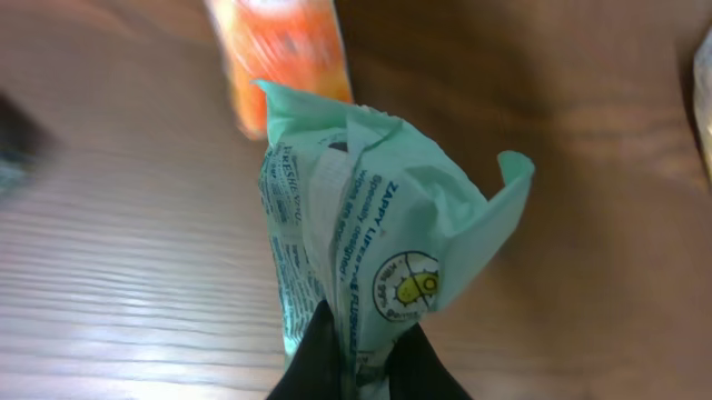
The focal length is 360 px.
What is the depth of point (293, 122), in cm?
9.2
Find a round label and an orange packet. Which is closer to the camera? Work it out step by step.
Round label: at (406, 276), depth ≈ 6.5 cm
Orange packet: at (280, 33), depth ≈ 15.1 cm
Comparison: 6.5 < 15.1
Closer to the camera: round label
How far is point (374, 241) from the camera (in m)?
0.066
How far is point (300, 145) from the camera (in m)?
0.084
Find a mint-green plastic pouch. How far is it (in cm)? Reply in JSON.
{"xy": [389, 231], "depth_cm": 6.5}
